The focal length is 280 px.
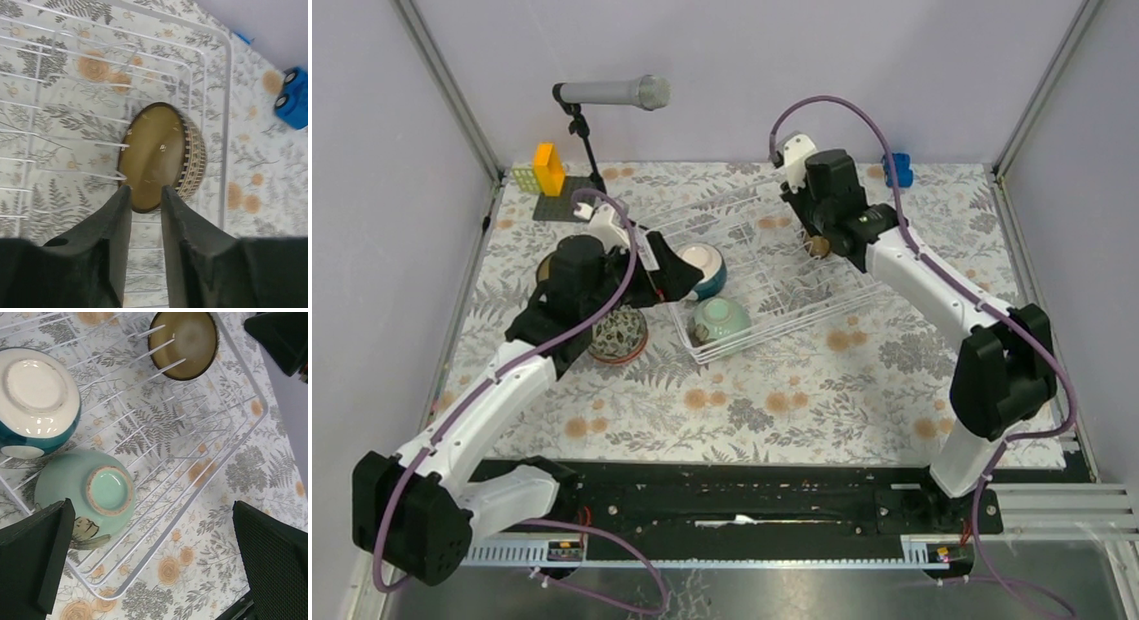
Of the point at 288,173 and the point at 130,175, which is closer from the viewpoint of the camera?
the point at 130,175

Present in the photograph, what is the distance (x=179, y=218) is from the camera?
96 millimetres

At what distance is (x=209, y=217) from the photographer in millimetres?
393

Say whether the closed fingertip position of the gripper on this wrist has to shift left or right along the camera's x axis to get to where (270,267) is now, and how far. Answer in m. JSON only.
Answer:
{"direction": "right", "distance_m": 0.018}

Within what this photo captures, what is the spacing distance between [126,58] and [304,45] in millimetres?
270

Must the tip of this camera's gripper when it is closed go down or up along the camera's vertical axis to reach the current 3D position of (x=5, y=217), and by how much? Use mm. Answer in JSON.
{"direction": "down", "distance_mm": 50}

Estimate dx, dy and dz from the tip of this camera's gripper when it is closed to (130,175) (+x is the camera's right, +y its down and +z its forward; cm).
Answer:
(-2.3, 0.5, 16.8)

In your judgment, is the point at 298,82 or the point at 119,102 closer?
the point at 119,102

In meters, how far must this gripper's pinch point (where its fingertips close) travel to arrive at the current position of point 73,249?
0.085

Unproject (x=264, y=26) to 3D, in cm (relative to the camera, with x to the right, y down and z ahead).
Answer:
(16.6, -19.2, 42.0)

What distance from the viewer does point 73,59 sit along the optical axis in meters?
0.345

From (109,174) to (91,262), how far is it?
0.947 ft

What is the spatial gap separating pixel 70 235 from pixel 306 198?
47.6 centimetres

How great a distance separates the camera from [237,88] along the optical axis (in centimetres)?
43.5

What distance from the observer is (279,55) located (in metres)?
0.461

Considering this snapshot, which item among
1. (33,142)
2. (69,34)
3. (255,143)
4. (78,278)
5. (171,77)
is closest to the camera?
(78,278)

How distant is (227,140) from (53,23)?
28.4cm

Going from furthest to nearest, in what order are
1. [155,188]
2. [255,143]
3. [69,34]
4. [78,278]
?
1. [255,143]
2. [69,34]
3. [155,188]
4. [78,278]

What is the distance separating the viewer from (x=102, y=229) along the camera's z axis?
0.086m

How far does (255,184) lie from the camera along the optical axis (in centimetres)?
42.8

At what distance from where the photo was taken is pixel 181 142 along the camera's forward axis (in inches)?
10.43

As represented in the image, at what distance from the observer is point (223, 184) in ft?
1.334

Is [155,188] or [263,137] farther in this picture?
[263,137]

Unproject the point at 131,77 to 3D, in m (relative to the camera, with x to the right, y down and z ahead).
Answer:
(-0.030, -0.101, 0.371)

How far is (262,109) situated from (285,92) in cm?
4.6

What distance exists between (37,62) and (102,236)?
308mm

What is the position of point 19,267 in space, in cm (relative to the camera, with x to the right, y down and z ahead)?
(-1.7, 1.5, 3.4)
